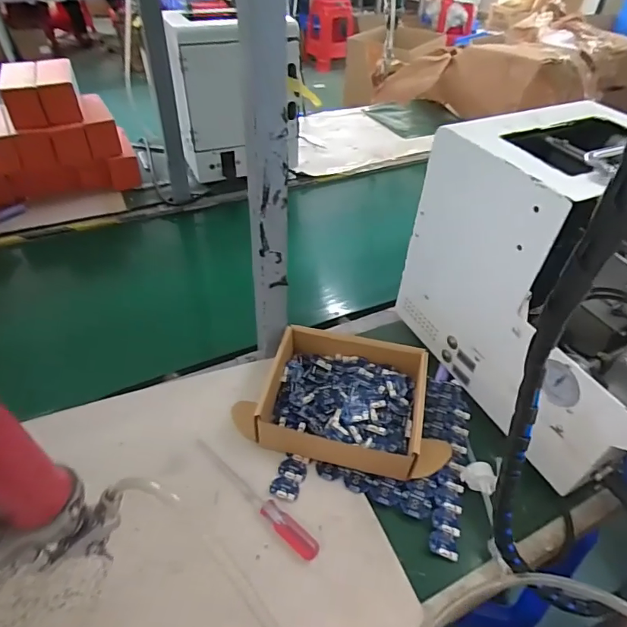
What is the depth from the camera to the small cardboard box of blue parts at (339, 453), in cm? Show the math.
Edges: (231, 409), (451, 455)
True size across the view ≈ 24.8 cm
Size in pixels = sqrt((451 - 231)^2 + (455 - 409)^2) = 225 px
Focal length ≈ 450 px
Distance from the camera = focal length * true size / size in pixels = 450 * 24.8 / 225 = 49.6 cm
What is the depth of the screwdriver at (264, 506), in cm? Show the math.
Edges: (199, 439), (315, 557)
True size across the view ≈ 15.9 cm
Size in pixels = sqrt((315 - 199)^2 + (557 - 439)^2) = 165 px
Distance from the camera = focal length * true size / size in pixels = 450 * 15.9 / 165 = 43.4 cm
